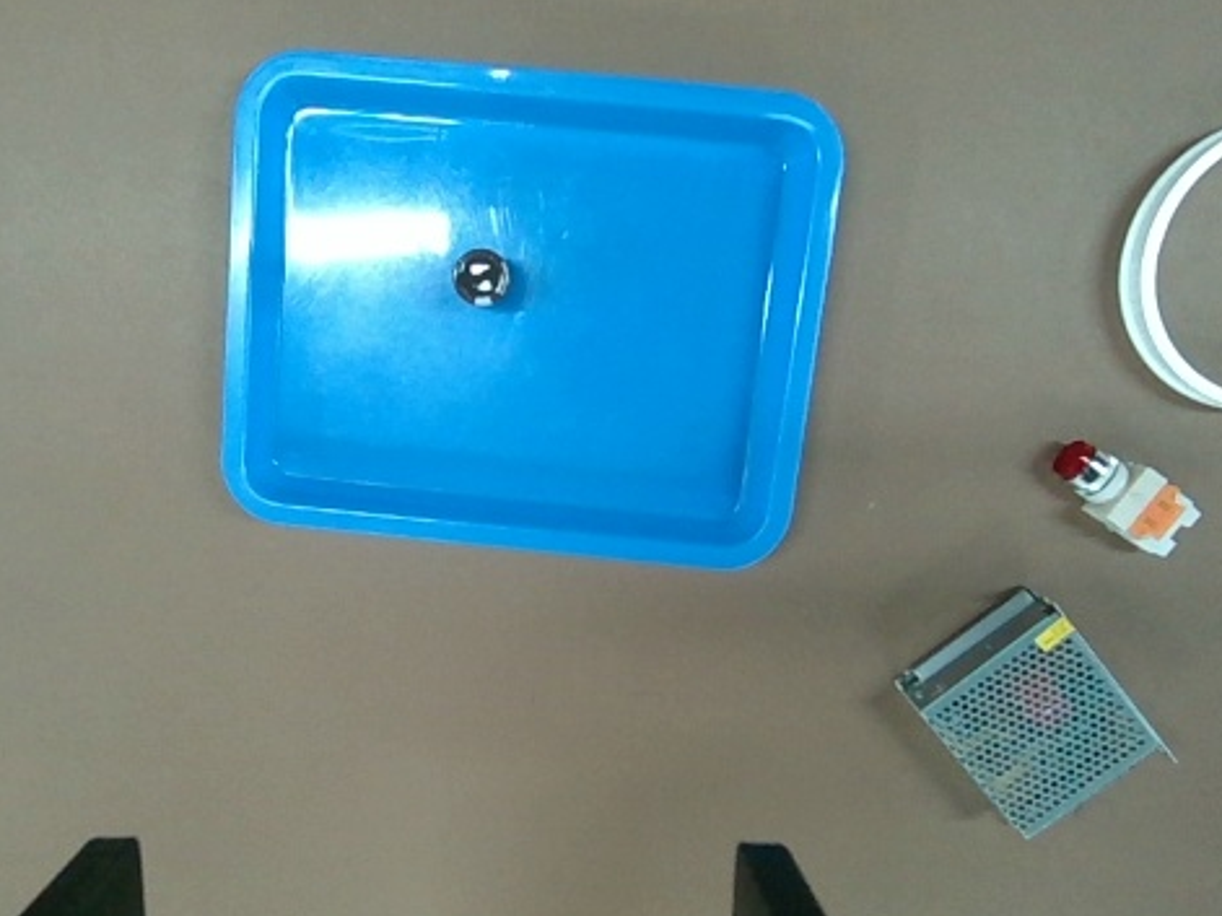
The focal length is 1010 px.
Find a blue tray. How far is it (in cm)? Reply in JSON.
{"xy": [611, 406], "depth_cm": 60.1}
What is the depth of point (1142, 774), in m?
0.633
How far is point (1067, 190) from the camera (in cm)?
56.7
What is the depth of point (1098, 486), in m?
0.572
